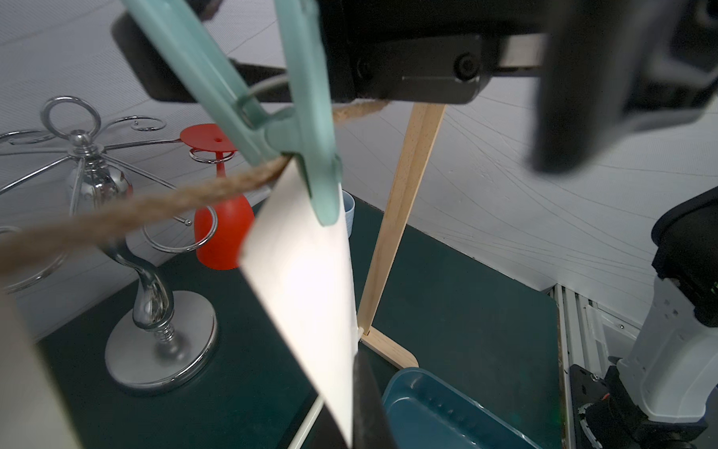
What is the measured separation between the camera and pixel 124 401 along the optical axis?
1.132ft

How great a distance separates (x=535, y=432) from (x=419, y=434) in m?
0.19

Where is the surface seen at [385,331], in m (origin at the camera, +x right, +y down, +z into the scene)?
(0.046, 0.181, 0.493)

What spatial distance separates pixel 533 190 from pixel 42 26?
2.604 ft

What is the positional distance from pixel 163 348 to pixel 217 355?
0.240 feet

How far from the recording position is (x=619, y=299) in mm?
626

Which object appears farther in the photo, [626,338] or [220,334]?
[626,338]

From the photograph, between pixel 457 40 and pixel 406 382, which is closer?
pixel 457 40

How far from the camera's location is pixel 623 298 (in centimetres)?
62.0

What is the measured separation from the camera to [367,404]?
0.07 meters

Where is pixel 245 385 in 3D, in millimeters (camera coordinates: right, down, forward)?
(-167, 219, 389)

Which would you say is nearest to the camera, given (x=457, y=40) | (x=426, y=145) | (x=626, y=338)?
(x=457, y=40)

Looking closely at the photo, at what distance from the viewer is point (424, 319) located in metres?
0.53

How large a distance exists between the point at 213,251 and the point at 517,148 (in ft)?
1.99

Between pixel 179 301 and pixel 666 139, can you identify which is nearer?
pixel 179 301

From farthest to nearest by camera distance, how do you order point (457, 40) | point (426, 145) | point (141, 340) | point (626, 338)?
point (626, 338), point (141, 340), point (426, 145), point (457, 40)

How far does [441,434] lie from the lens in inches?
15.41

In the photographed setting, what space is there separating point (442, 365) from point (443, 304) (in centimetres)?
12.1

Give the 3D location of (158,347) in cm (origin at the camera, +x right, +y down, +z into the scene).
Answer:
(-29.1, 16.6, 38.0)

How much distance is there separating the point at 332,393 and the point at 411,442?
0.41 metres

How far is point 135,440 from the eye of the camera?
322 millimetres

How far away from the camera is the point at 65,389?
33.8 cm

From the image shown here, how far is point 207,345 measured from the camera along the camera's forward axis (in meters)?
0.40
